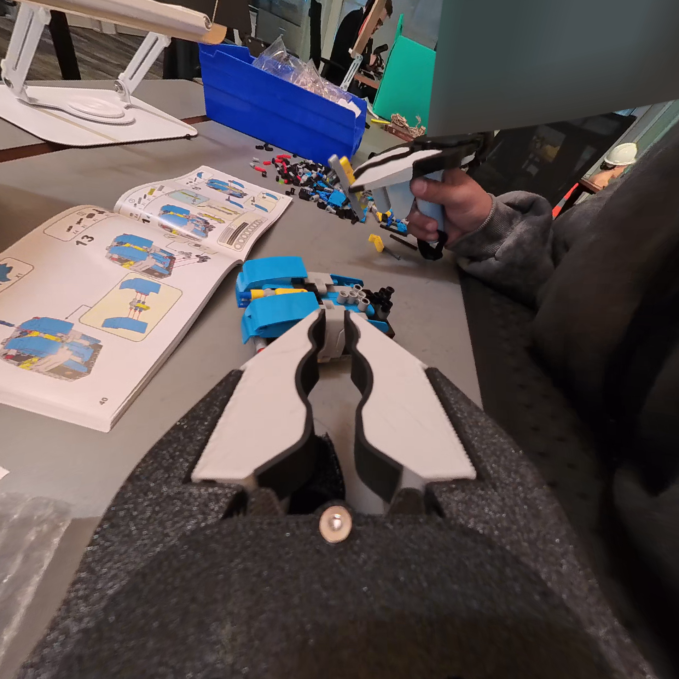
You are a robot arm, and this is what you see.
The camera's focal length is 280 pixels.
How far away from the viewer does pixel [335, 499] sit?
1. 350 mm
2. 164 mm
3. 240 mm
2. 164 mm
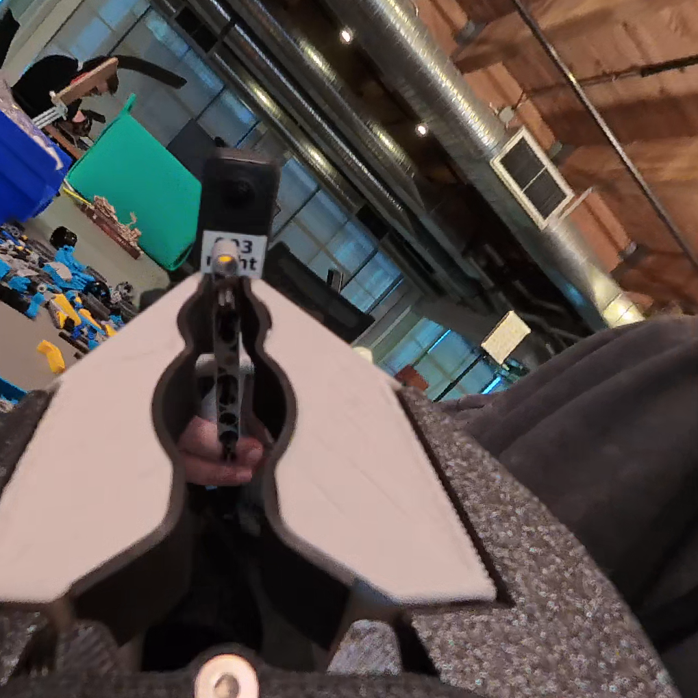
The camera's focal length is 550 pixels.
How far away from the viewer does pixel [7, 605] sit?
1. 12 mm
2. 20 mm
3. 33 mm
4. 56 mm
4. 56 mm
